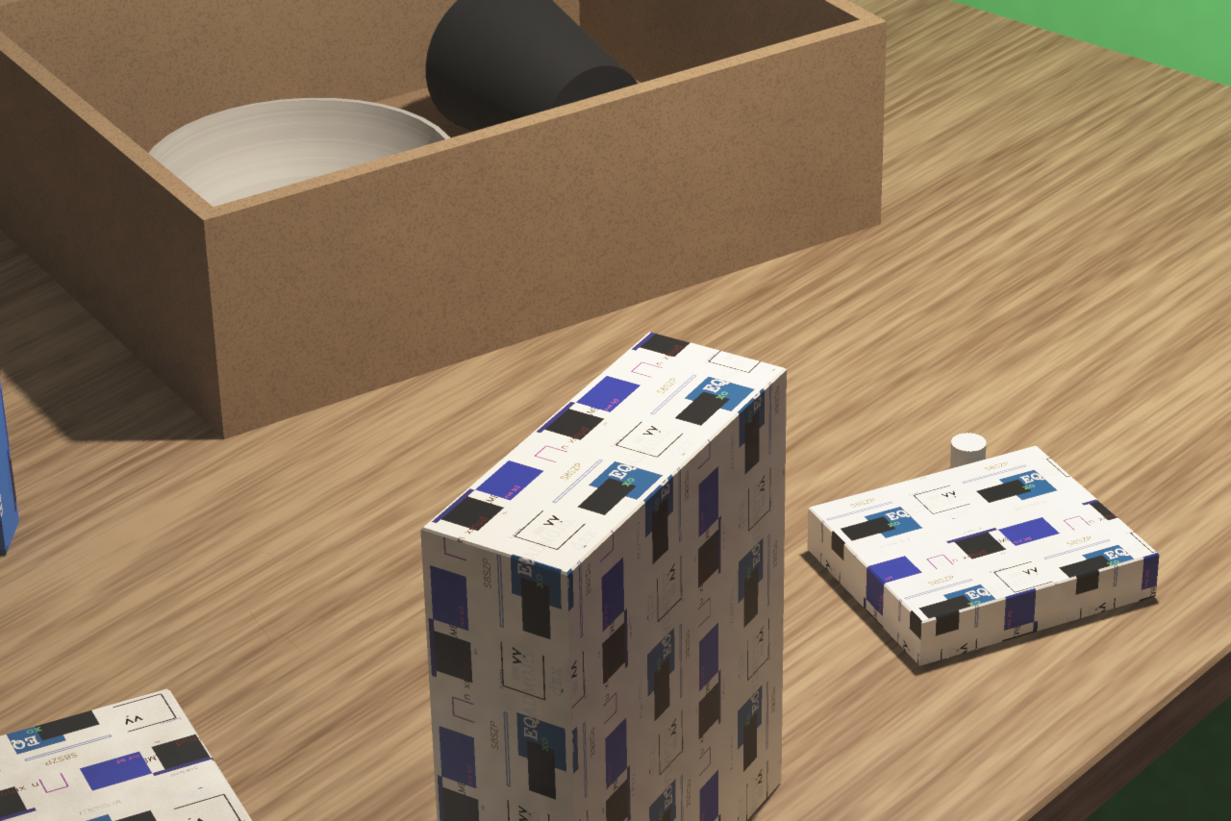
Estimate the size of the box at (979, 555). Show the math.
Physical span: about 12.6 cm
Endpoints: (848, 591), (1116, 518)
Span in pixels = sqrt((1116 - 848)^2 + (591 - 518)^2) = 278 px
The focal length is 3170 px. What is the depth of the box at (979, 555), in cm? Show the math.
Distance = focal length * physical span / span in pixels = 3170 * 12.6 / 278 = 143.7 cm
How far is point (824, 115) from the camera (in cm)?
167.2
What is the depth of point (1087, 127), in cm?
182.9
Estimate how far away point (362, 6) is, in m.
1.834
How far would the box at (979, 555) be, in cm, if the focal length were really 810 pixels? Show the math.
Distance = focal length * physical span / span in pixels = 810 * 12.6 / 278 = 36.7 cm
